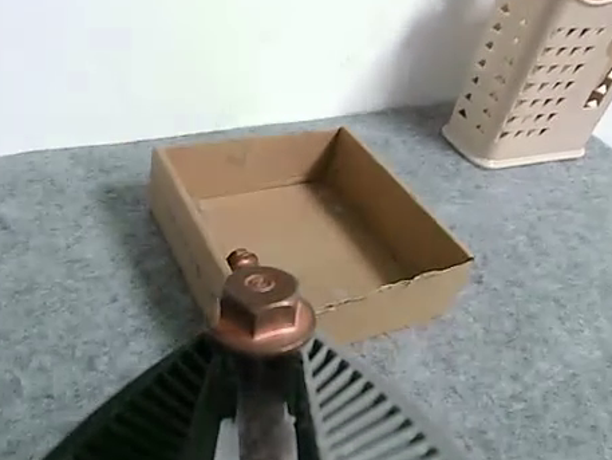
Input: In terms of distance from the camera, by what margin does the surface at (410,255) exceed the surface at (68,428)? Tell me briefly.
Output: by 0.153 metres
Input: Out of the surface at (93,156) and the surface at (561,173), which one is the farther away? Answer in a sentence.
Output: The surface at (561,173) is the farther one.
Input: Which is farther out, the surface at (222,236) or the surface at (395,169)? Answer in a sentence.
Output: The more distant is the surface at (395,169).
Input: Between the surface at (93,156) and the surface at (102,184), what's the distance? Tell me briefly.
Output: About 0.039 metres apart.
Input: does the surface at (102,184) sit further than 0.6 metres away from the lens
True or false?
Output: False.
